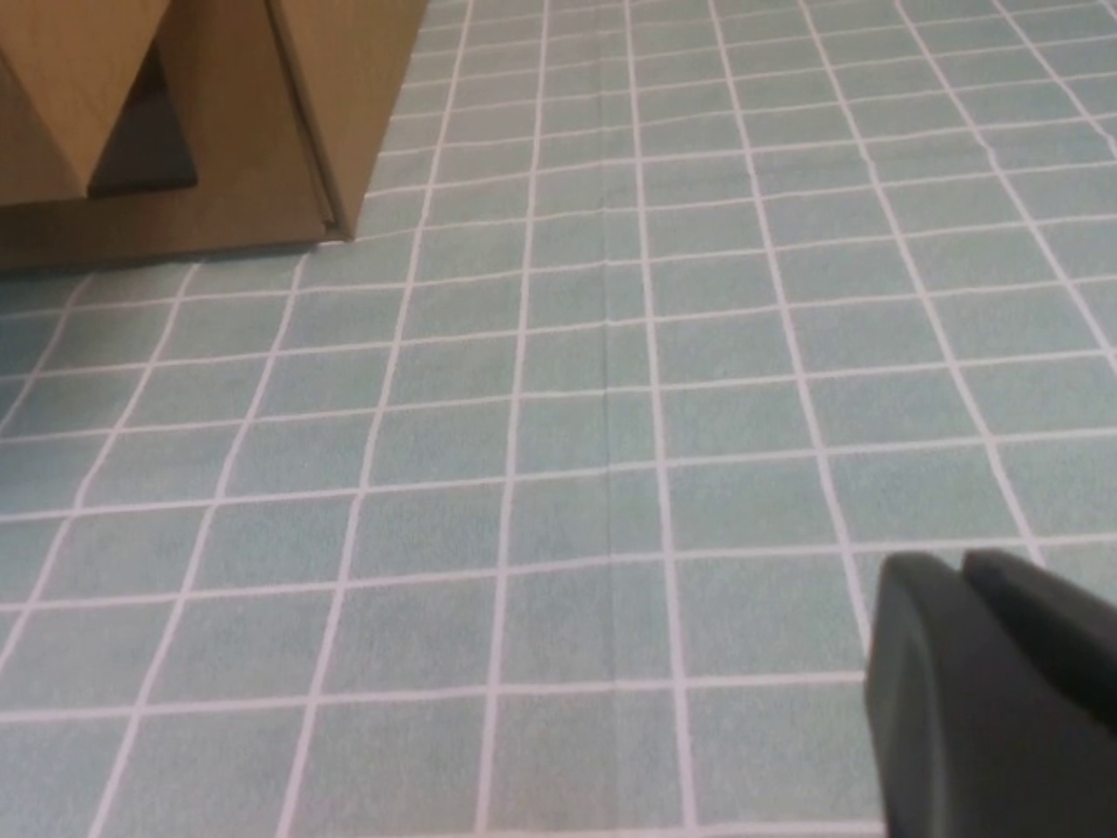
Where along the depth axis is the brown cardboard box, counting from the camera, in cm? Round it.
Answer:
40
